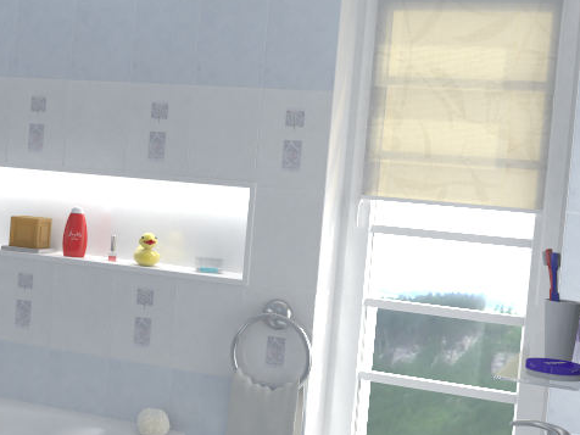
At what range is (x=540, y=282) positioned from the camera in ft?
11.7

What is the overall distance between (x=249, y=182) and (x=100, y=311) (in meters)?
0.74

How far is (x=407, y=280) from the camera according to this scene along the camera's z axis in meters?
3.73

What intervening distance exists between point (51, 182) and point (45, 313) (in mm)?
541

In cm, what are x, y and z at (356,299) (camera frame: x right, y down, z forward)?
(23, 28, 378)

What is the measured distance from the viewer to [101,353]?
3.89 meters

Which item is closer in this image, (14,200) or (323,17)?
(323,17)

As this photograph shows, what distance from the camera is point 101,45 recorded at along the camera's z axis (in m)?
3.88

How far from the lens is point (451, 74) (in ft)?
12.0

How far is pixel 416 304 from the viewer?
12.2 ft

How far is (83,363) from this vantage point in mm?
3918

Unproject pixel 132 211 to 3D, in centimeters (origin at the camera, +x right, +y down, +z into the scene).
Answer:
(-60, -2, 406)

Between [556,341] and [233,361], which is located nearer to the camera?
[556,341]

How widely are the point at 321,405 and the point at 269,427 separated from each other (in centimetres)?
27

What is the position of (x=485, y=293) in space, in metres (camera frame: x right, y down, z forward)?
(0.64, 0.25, 3.65)

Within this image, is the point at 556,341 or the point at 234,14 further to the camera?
the point at 234,14

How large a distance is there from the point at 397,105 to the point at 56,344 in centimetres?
151

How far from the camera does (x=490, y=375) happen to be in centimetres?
365

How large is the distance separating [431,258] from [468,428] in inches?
22.6

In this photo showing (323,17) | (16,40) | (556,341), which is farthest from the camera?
(16,40)

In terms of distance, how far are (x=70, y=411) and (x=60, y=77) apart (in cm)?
123

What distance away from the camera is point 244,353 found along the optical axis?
3.71 metres

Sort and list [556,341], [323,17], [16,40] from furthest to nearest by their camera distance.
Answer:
[16,40], [323,17], [556,341]
